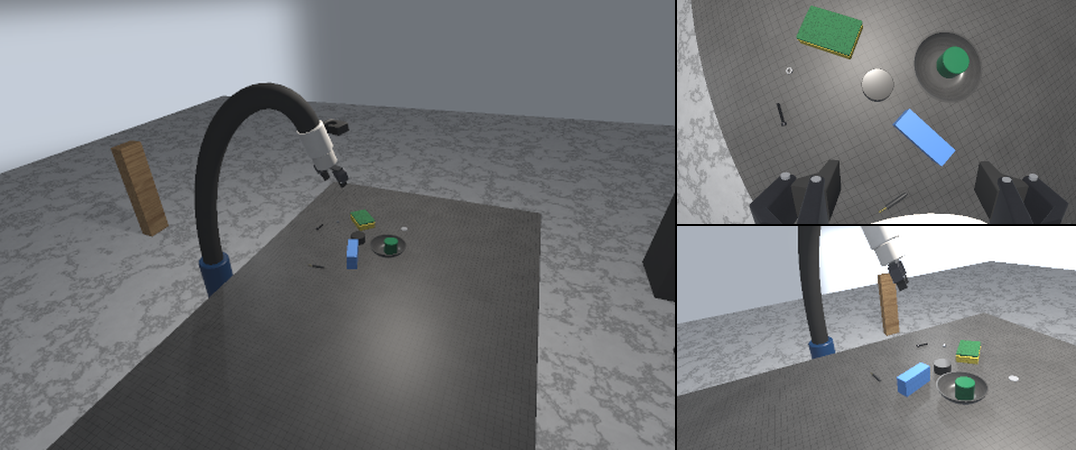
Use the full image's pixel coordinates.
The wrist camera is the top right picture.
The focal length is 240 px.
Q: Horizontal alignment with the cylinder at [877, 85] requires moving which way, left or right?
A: left
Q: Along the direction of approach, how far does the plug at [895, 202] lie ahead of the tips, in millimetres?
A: Around 189 mm forward.
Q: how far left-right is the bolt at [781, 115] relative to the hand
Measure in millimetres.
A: Roughly 182 mm left.
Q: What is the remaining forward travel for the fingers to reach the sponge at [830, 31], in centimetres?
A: Still 24.7 cm.
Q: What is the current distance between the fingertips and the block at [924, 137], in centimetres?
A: About 20.5 cm from the block at [924, 137].
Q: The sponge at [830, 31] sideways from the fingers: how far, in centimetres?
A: Probably 10.6 cm left.
